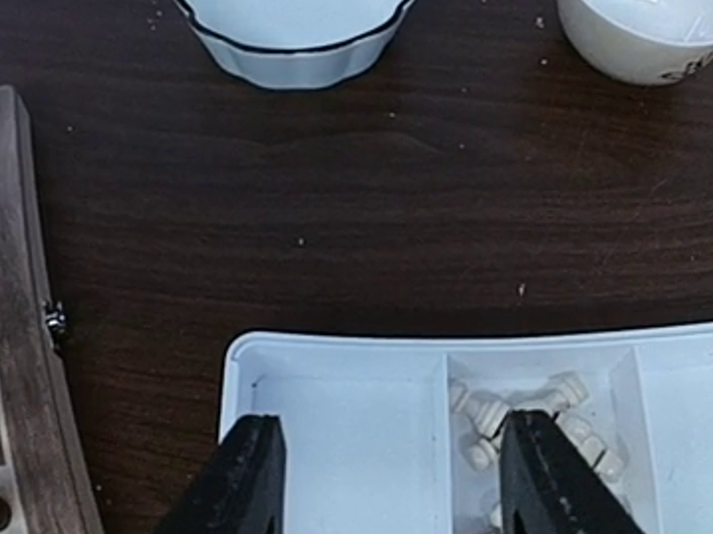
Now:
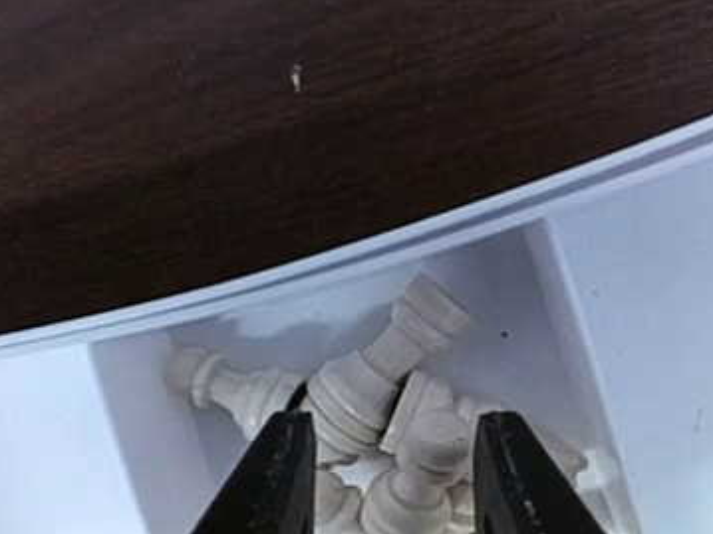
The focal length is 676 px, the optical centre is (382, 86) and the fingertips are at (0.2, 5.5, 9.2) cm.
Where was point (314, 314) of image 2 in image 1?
[518, 384]
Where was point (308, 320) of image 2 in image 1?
[516, 386]
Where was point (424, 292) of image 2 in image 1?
[574, 377]
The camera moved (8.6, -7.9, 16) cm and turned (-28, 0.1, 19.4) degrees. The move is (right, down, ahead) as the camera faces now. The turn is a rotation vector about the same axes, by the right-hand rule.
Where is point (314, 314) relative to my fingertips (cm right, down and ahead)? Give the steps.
Same point in image 1: (518, 384)
Lens distortion: too large to triangulate
Depth ≈ 12.7 cm
Right of the camera ≈ -1.3 cm
Down from the camera ≈ 4.5 cm
Offset = (right, down, depth) - fingertips = (-1.3, 4.5, 12.7) - (0.2, 5.5, 9.2) = (-1.5, -1.0, 3.5) cm
Is that point where the fingertips would close? no
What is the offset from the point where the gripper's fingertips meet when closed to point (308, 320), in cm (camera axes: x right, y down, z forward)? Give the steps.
Same point in image 1: (516, 386)
Lens distortion: too large to triangulate
Depth ≈ 12.6 cm
Right of the camera ≈ -1.4 cm
Down from the camera ≈ 4.6 cm
Offset = (right, down, depth) - fingertips = (-1.4, 4.6, 12.6) - (0.2, 5.5, 9.2) = (-1.6, -0.9, 3.4) cm
Is that point where the fingertips would close? no
